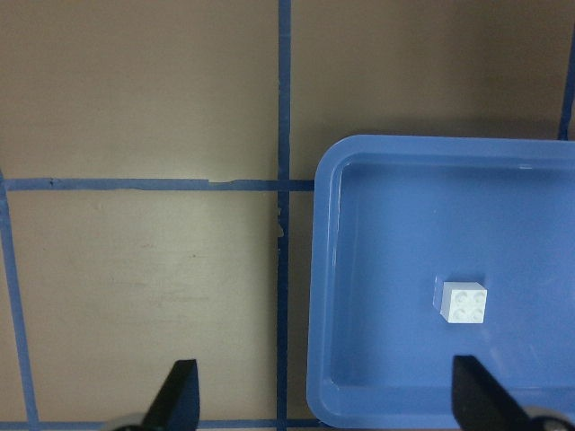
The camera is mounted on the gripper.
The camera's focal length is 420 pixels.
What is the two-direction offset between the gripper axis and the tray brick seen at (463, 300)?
138 mm to the right, 39 mm down.
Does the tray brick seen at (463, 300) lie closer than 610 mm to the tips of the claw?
Yep.
